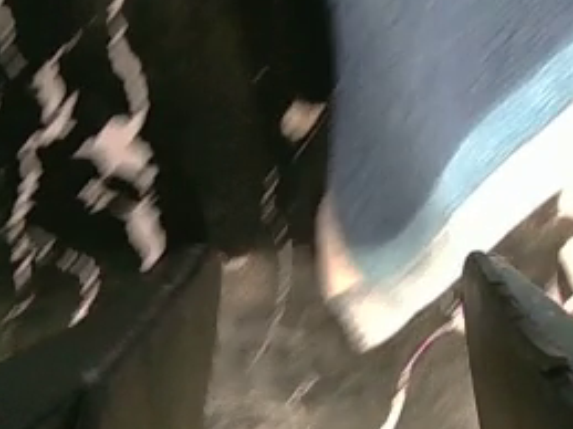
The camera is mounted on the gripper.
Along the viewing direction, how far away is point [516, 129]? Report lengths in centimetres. 16 centimetres.
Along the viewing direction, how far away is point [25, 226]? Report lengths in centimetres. 14 centimetres.
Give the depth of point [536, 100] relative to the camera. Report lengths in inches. 6 inches.
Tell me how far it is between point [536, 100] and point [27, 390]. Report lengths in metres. 0.11 metres.
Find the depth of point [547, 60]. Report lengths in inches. 6 inches.
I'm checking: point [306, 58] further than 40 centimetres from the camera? Nope.
